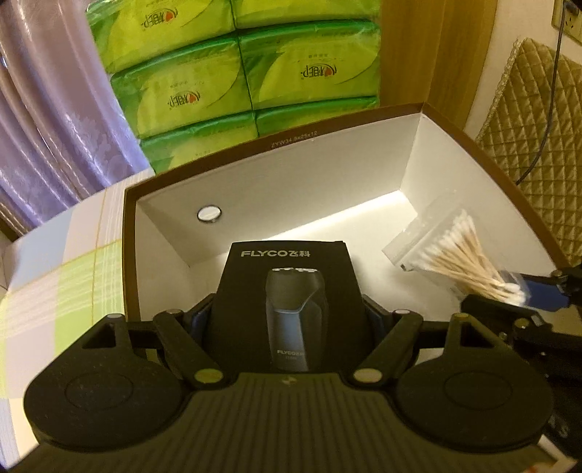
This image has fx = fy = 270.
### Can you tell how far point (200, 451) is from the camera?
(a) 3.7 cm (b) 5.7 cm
a

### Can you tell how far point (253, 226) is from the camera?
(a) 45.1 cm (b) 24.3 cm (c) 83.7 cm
b

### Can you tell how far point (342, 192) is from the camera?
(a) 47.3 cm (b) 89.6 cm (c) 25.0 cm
c

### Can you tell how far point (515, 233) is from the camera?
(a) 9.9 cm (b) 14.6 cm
b

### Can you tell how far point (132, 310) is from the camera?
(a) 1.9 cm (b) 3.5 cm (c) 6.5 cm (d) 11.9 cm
d

